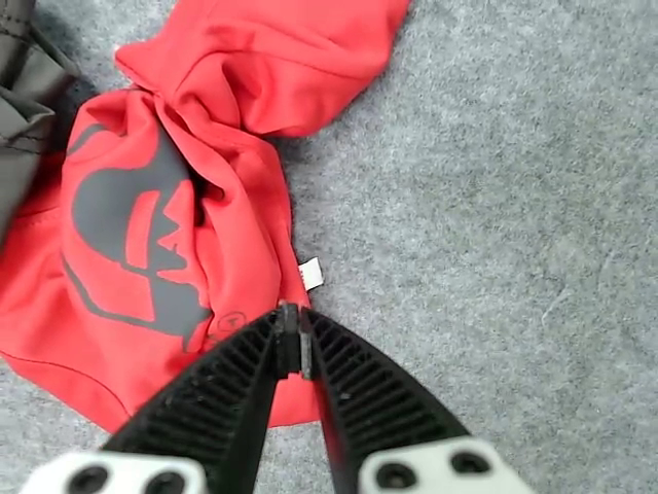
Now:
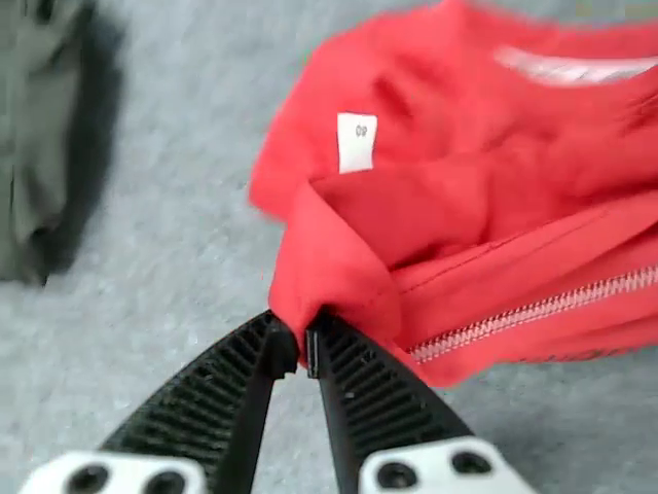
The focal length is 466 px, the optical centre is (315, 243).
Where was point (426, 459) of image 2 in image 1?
on the gripper
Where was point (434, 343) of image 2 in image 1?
out of view
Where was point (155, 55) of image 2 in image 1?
hidden
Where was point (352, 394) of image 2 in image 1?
on the gripper
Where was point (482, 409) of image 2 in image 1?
out of view
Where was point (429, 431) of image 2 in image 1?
on the gripper
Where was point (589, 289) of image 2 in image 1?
out of view
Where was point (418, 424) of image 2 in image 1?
on the gripper
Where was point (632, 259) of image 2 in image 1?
out of view
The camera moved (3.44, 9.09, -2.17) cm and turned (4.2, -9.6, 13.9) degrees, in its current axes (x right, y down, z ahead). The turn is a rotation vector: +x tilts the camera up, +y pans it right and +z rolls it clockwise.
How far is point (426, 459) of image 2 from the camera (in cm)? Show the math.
Match in image 1: it moves with the camera, so can't triangulate
Depth by eye: about 7.4 cm
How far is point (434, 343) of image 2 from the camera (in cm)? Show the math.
Match in image 1: out of view, so can't triangulate
Depth by eye: about 17.2 cm
